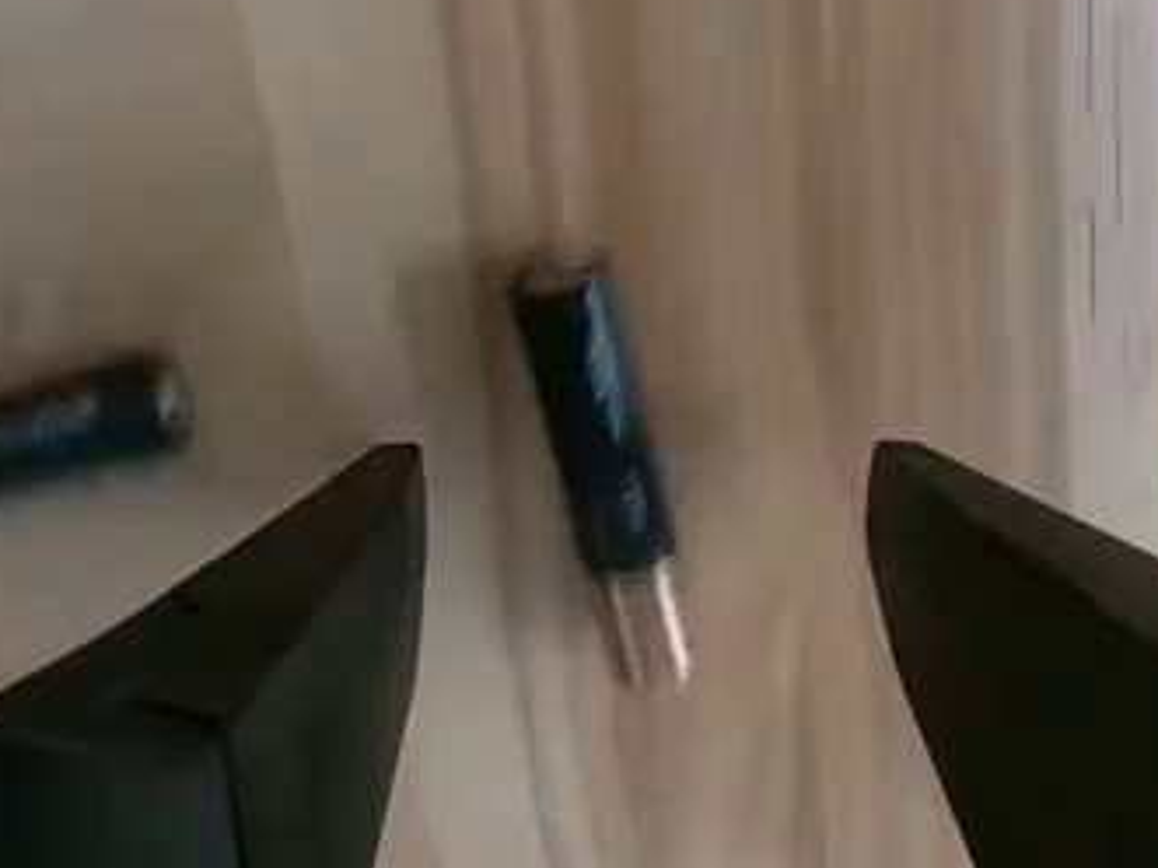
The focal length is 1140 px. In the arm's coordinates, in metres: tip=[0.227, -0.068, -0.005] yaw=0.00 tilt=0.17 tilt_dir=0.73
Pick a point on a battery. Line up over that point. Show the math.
Battery: pixel (572, 316)
Spot straight below the gripper: (640, 471)
Gap right in the picture ≈ -0.007 m
Gap up in the picture ≈ 0.016 m
Picture right, in the arm's axes = (cos(yaw), sin(yaw)) = (cos(0.00), sin(0.00)) = (1.000, 0.000)
Picture up, in the arm's axes = (-sin(yaw), cos(yaw)) = (0.000, 1.000)
Move = gap right · picture right + gap up · picture up = -0.007 · (1.000, 0.000) + 0.016 · (0.000, 1.000) = (-0.007, 0.016) m
Target = tip + move = (0.227, -0.068) + (-0.007, 0.016) = (0.220, -0.052) m
Distance to move = √((-0.007)² + 0.016²) = 0.017 m
Already lined up (within 0.02 m)? 0.017 < 0.02, so yes
